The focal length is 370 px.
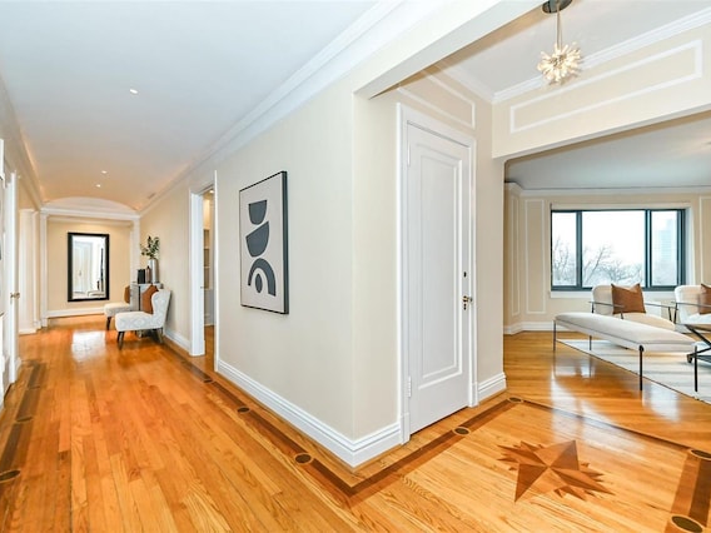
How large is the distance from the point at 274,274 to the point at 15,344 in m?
3.18

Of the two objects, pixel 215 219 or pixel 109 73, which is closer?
pixel 109 73

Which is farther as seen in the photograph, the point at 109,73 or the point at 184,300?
the point at 184,300

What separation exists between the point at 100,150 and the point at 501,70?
4227mm

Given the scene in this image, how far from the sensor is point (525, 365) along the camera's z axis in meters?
4.29

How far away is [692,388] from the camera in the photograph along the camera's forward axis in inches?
136

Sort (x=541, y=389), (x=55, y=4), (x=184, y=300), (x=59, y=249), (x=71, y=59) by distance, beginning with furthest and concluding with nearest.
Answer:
(x=59, y=249), (x=184, y=300), (x=541, y=389), (x=71, y=59), (x=55, y=4)

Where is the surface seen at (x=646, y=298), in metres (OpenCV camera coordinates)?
(5.10, 0.56, 6.48)

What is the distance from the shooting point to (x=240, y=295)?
3440 mm

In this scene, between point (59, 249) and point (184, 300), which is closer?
point (184, 300)

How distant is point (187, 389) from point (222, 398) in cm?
47

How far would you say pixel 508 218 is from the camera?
6.34 m

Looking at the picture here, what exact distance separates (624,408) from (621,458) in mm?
973

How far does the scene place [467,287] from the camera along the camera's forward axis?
3004 mm

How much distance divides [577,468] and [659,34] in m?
2.64

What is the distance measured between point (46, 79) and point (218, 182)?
1599 mm

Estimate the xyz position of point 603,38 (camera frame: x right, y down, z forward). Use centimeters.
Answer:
(156, -143, 232)

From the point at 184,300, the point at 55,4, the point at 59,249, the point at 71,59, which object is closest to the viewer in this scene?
the point at 55,4

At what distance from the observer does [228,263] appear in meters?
3.74

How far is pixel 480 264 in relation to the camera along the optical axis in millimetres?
3147

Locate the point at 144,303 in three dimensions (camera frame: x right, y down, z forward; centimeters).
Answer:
(-335, 59, 574)

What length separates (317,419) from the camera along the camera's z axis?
2.46 metres

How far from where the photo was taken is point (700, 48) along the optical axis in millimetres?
2095
